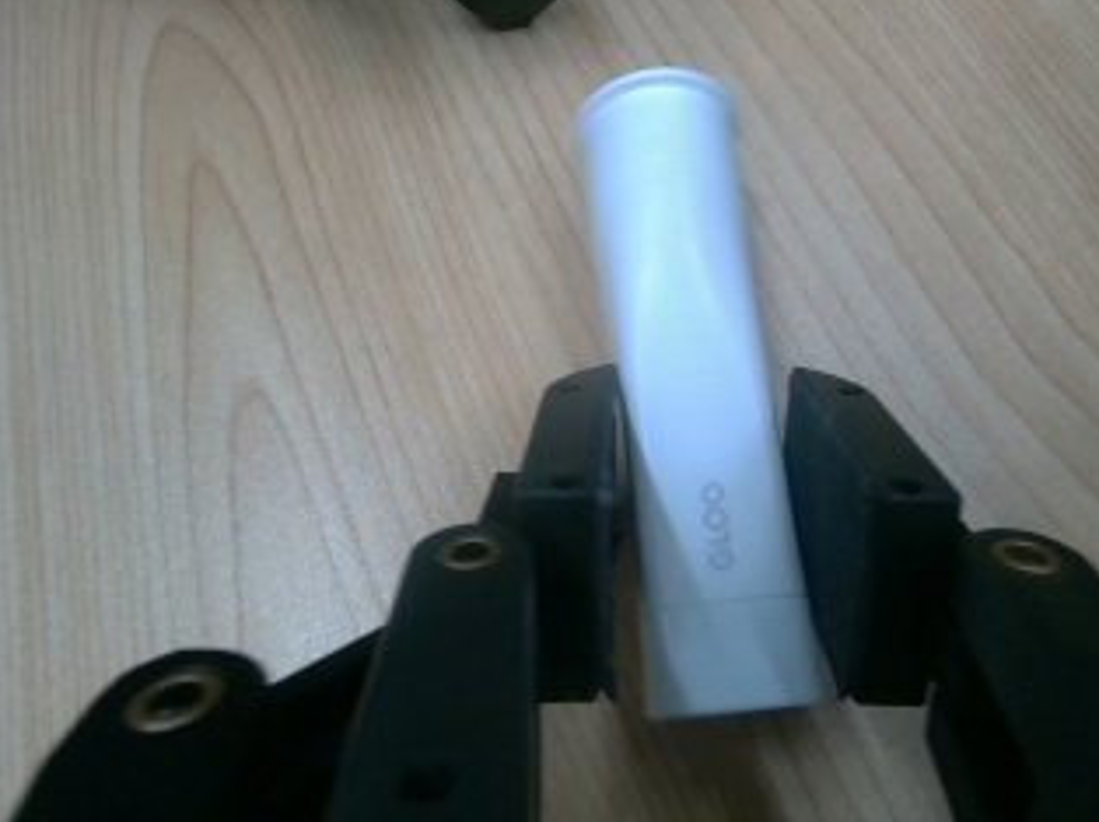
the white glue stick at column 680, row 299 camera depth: 9.3 cm
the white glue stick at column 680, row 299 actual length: 8.0 cm
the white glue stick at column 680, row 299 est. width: 1.8 cm
